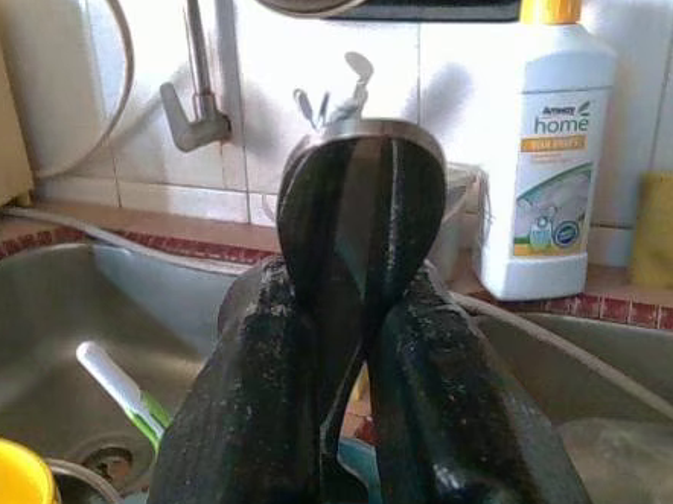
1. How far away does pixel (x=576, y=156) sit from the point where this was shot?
~0.439 m
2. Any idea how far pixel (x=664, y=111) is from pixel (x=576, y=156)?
~0.099 m
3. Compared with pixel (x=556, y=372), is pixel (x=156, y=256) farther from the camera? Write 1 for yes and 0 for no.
1
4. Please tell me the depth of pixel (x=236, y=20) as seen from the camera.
~0.592 m
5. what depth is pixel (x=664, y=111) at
~0.480 m
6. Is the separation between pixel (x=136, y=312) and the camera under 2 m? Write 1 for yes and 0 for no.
1
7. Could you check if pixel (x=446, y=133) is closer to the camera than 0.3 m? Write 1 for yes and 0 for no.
0
